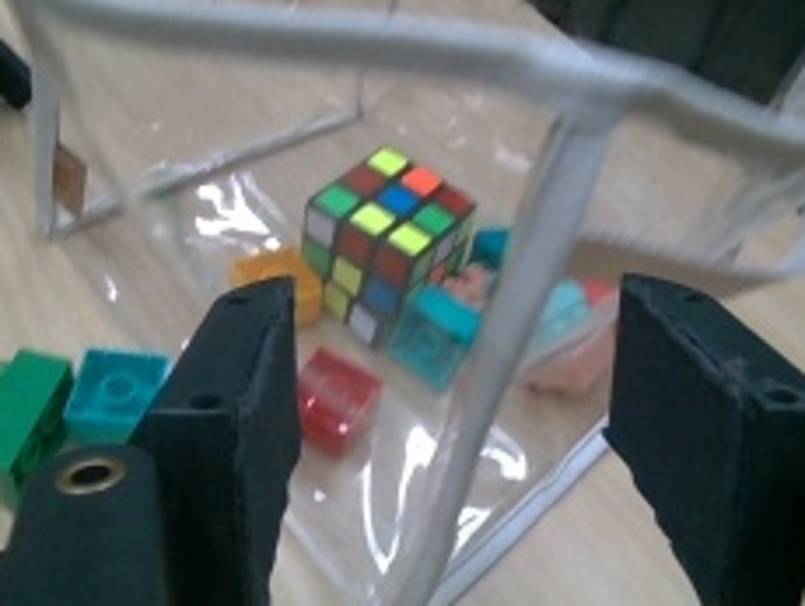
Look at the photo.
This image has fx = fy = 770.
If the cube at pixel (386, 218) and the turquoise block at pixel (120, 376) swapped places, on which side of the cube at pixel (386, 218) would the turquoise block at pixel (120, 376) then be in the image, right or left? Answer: right
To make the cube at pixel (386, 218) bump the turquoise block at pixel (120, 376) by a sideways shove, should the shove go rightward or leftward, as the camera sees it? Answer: leftward
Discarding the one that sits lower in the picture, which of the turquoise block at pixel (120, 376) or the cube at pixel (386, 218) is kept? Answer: the cube
